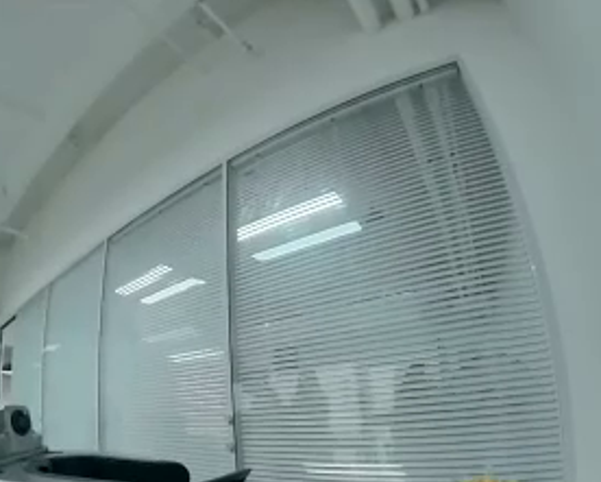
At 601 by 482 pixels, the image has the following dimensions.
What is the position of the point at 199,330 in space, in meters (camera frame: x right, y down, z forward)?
(-0.459, 0.386, 1.408)

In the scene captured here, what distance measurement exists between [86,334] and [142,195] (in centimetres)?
105.3

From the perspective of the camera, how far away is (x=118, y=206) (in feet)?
7.315

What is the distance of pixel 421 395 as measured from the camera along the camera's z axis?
0.851m

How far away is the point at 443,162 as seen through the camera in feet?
3.636

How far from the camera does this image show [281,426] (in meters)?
1.034

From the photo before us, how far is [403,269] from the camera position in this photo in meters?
1.034

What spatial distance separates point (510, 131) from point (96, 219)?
2.625 m

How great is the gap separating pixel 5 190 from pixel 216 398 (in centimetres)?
361.8

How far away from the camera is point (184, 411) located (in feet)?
4.266

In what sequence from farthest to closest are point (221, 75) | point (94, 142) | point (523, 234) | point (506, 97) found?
1. point (94, 142)
2. point (221, 75)
3. point (506, 97)
4. point (523, 234)

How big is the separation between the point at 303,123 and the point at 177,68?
1.522 metres

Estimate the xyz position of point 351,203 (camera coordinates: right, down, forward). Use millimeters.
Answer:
(184, -137, 1228)

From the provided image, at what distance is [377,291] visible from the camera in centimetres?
104.9

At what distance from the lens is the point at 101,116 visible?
2.651 m

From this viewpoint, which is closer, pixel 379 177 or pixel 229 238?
pixel 379 177

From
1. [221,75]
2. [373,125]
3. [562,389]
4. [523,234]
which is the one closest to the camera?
[562,389]

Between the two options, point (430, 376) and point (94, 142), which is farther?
point (94, 142)

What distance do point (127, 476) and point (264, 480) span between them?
1089 millimetres

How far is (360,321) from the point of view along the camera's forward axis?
1.038m

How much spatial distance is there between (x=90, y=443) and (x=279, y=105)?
7.528 feet

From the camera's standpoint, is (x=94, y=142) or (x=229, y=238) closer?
(x=229, y=238)

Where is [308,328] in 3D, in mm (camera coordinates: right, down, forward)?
(27, 302, 1128)
